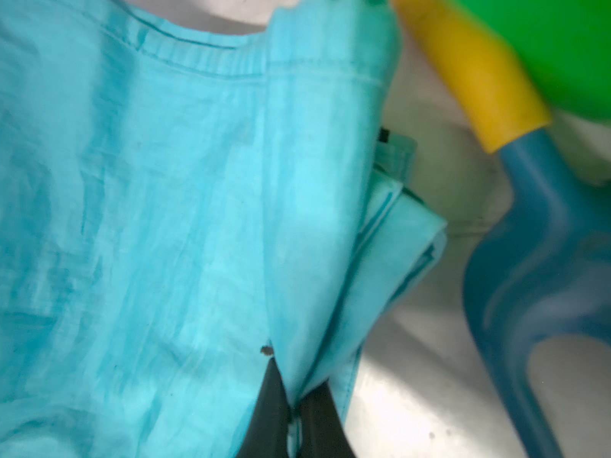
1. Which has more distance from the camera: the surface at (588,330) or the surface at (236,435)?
the surface at (236,435)
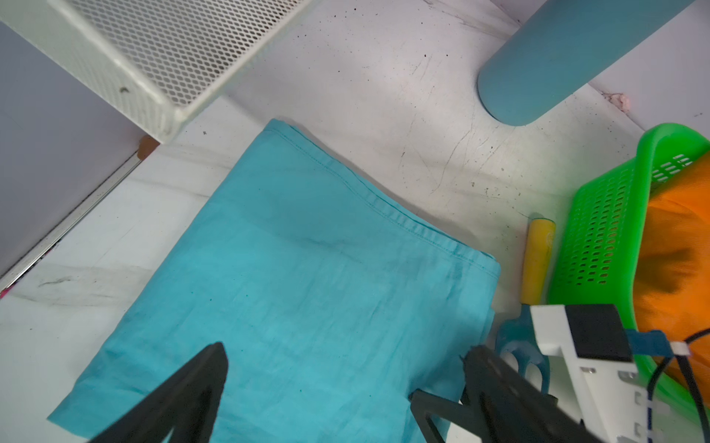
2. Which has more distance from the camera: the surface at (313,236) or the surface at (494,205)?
the surface at (494,205)
